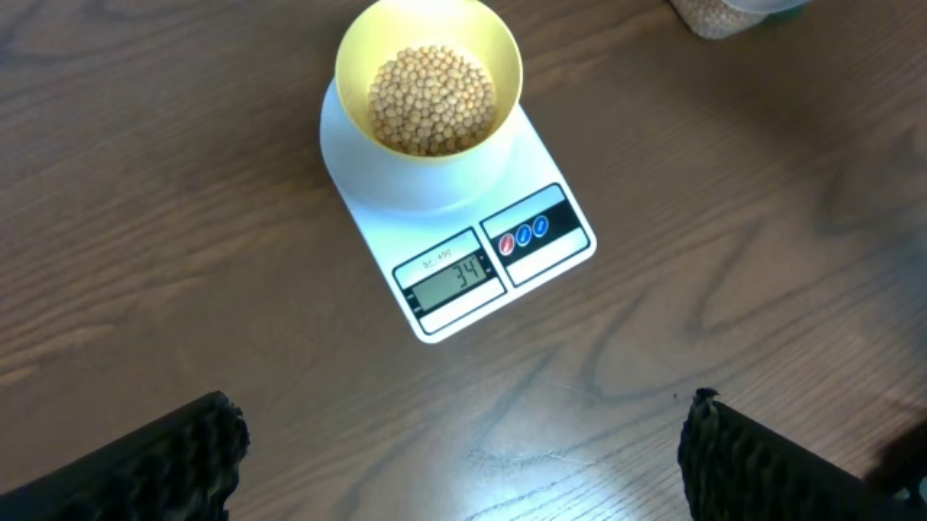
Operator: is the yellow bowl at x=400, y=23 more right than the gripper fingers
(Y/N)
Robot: N
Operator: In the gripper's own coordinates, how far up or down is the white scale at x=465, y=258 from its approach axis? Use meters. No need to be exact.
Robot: You'd move 0.08 m down.
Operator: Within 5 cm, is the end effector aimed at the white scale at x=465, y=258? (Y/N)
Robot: N
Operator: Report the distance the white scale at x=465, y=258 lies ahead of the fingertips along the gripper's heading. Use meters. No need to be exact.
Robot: I'd say 0.24 m.
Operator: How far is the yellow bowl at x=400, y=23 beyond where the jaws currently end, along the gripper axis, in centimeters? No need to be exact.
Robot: About 29 cm.
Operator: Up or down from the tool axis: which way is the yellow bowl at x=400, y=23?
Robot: It's up.
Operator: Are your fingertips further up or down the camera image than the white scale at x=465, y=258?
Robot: In the camera image, the fingertips appear further down.
